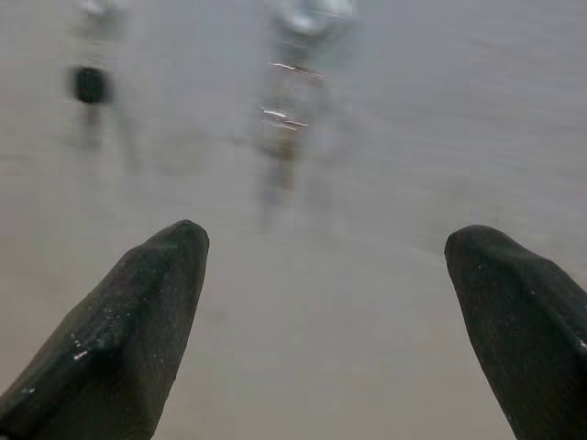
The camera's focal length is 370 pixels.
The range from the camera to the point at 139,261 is 74 mm.
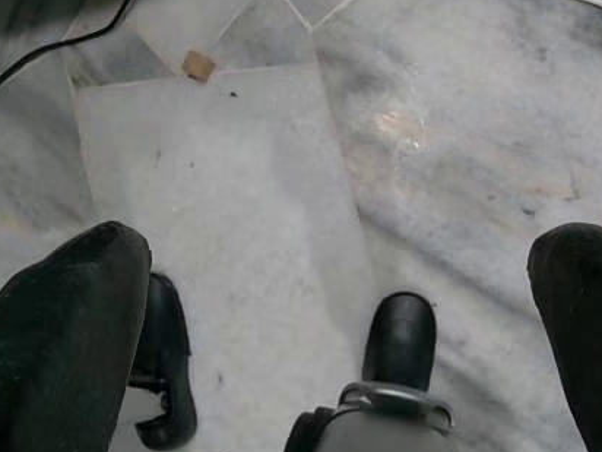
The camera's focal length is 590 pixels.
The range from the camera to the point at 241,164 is 660 mm.
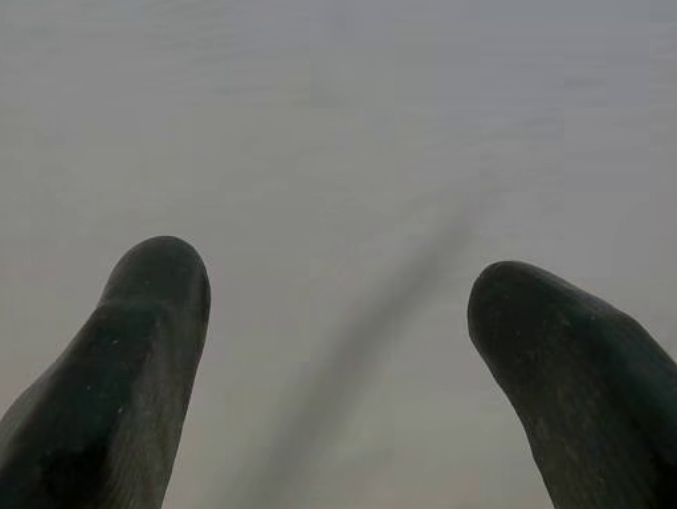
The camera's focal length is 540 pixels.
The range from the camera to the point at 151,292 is 77 mm.
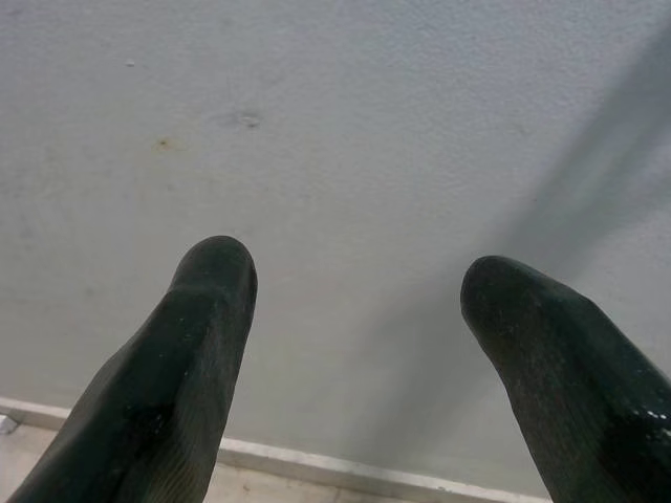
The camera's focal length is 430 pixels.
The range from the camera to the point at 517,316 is 83 mm.
